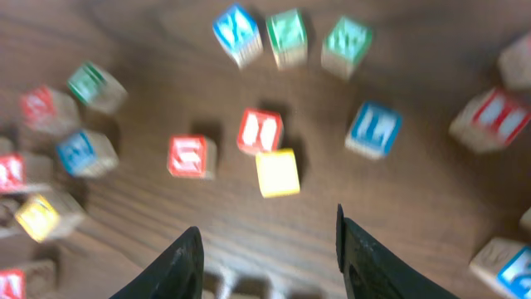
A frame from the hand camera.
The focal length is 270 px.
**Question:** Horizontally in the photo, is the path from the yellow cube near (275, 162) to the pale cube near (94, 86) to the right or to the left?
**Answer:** Left.

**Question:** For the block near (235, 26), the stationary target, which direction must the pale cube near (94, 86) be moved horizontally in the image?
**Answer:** Right.

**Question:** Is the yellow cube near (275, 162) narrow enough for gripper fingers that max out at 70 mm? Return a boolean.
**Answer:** True

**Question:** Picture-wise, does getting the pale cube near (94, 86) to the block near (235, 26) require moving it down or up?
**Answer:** Up.

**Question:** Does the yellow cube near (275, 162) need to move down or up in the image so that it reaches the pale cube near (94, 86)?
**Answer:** Up.

